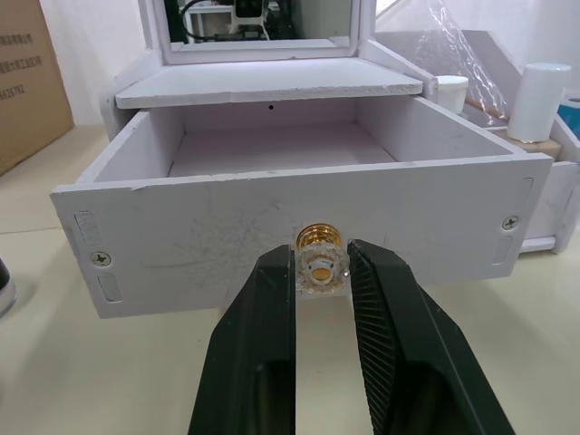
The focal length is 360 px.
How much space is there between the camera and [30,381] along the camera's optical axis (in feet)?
0.571

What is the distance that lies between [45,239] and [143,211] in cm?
24.9

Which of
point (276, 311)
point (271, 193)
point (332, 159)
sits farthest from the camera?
point (332, 159)

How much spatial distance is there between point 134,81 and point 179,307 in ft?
0.459

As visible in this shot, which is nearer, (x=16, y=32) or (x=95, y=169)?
(x=95, y=169)

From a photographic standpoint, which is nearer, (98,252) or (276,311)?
(276,311)

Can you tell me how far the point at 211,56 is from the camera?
0.911ft

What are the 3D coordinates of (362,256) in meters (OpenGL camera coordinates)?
(0.019, -0.010, -0.088)

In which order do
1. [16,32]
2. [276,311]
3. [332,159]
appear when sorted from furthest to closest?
[16,32] > [332,159] > [276,311]

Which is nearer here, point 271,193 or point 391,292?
point 391,292

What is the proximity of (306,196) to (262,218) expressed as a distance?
0.050 ft

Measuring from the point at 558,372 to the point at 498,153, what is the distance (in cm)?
11.4

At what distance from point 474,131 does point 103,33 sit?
68.0 cm

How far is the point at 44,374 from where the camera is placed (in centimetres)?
17.8

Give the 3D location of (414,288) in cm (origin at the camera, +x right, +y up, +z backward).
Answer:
(2.6, -1.5, -7.1)

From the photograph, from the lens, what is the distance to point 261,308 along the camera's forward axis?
6.6 cm

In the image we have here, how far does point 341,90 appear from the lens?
178 mm

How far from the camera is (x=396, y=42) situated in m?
0.321

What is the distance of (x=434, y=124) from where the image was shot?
0.521 ft

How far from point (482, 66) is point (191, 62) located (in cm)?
23.8

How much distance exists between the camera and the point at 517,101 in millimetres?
224

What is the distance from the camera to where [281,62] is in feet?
0.872

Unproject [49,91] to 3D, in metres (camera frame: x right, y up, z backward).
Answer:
(-0.359, 0.184, -0.537)
